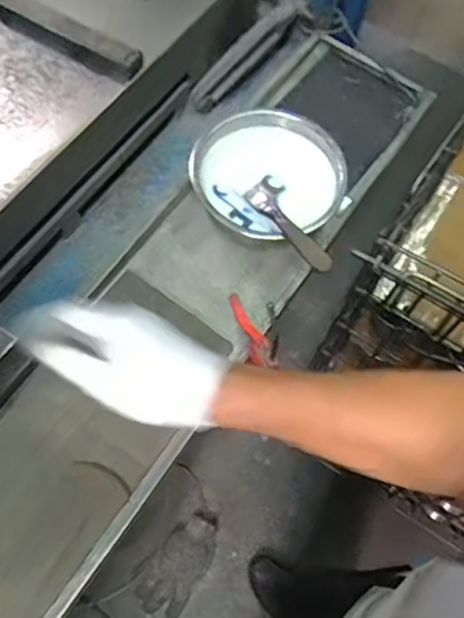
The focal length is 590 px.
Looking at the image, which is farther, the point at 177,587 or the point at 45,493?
the point at 177,587

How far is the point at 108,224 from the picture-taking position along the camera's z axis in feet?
2.50

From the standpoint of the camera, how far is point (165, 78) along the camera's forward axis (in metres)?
0.73

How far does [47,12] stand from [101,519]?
580 millimetres

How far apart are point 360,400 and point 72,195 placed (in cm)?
45.8

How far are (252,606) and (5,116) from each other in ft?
3.51

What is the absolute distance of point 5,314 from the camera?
691 mm

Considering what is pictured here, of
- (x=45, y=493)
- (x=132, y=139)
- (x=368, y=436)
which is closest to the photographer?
(x=368, y=436)

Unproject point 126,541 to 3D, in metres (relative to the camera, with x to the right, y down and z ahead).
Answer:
(-0.225, 0.493, 1.237)

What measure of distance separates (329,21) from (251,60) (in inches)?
4.43

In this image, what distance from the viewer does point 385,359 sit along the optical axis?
80.0cm

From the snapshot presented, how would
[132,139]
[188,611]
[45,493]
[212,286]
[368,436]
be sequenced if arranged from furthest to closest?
[188,611]
[132,139]
[212,286]
[45,493]
[368,436]

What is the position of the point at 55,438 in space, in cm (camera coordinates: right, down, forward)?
(-17.5, 12.9, 57.7)

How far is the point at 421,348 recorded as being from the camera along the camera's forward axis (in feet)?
2.34

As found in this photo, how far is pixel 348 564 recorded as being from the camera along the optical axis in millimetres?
1288

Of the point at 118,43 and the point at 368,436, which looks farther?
the point at 118,43

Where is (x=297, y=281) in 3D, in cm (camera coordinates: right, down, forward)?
(7.3, -3.1, 66.3)

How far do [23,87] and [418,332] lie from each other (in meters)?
0.54

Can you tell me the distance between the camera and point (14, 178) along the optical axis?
61.2 cm

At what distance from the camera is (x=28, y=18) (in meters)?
0.69

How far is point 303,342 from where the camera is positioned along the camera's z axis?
1.52 meters

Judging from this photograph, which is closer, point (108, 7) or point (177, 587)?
point (108, 7)

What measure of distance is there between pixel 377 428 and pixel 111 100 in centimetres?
48.2
